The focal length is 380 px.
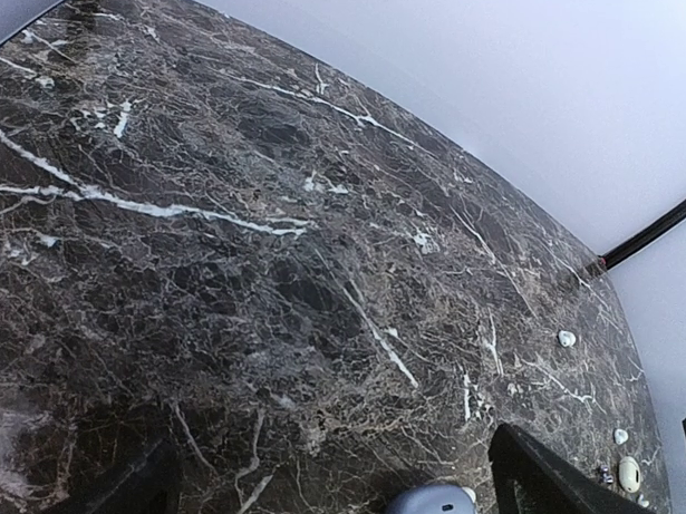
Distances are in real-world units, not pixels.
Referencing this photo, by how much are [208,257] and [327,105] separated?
0.795ft

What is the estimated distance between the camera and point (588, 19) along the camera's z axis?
39.6 cm

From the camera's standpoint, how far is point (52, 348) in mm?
134

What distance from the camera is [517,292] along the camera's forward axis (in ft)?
1.339

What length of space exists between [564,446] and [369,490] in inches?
10.21

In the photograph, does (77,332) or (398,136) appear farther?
(398,136)

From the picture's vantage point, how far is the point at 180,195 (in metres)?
0.219

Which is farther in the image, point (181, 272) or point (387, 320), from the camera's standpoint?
point (387, 320)

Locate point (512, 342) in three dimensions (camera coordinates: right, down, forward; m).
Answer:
(0.168, 0.085, 0.348)

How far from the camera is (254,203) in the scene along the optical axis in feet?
0.823

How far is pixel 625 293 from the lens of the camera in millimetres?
797

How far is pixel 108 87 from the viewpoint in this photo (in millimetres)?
226

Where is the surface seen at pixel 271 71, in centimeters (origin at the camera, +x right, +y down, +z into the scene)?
(-7.2, -19.0, 35.7)

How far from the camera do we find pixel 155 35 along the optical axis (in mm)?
287

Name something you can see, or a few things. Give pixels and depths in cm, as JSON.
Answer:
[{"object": "cream case", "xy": [629, 473], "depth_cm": 34.4}, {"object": "lavender case", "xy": [434, 503], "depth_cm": 17.6}]

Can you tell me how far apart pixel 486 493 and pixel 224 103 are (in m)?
0.367

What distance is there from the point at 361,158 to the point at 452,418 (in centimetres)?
24.4

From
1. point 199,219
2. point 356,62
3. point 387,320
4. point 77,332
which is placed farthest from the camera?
point 356,62
